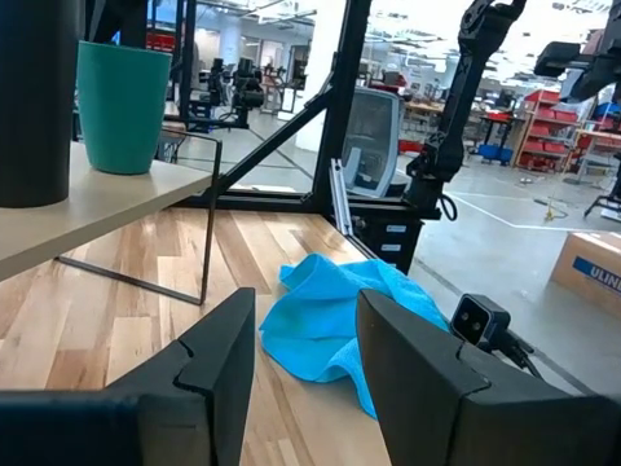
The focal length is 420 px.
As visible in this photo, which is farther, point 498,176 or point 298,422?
point 498,176

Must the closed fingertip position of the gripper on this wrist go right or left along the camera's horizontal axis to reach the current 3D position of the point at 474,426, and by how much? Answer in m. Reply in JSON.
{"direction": "right", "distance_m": 0.022}

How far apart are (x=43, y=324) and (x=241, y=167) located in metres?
0.43

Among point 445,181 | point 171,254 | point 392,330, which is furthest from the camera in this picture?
point 445,181

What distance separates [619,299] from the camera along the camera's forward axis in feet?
8.36

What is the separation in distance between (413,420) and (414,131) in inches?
213.87

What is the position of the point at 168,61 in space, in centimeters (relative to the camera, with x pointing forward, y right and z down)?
(33.5, -11.6, -14.1)

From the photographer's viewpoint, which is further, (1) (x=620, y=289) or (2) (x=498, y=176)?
(2) (x=498, y=176)

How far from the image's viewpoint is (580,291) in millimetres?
2751

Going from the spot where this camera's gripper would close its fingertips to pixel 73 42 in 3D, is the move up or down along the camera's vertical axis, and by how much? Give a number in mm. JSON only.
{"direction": "up", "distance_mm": 132}

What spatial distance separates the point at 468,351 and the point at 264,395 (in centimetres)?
29.0

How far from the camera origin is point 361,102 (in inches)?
98.42

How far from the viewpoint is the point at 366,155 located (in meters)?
2.59

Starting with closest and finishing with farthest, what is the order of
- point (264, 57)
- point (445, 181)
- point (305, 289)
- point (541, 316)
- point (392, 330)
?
1. point (392, 330)
2. point (305, 289)
3. point (445, 181)
4. point (541, 316)
5. point (264, 57)

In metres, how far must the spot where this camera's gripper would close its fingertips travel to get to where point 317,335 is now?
0.30

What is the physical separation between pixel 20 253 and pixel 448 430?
0.691 feet

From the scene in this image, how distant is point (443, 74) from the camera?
4.95 meters

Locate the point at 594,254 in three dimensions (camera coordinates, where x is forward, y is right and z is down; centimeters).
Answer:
(269.7, 172.9, 13.1)

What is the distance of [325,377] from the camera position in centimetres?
35.5

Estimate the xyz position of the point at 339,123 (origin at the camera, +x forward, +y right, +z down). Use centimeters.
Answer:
(76.6, 5.1, -19.7)

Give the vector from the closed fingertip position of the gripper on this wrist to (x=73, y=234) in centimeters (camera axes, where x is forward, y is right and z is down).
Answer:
(11.9, -13.7, -1.9)

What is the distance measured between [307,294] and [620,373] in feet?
7.24

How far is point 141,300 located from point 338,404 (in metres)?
0.23

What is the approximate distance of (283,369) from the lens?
0.37m

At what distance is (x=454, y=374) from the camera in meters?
0.07

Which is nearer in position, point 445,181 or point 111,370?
point 111,370

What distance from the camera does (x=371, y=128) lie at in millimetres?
2524
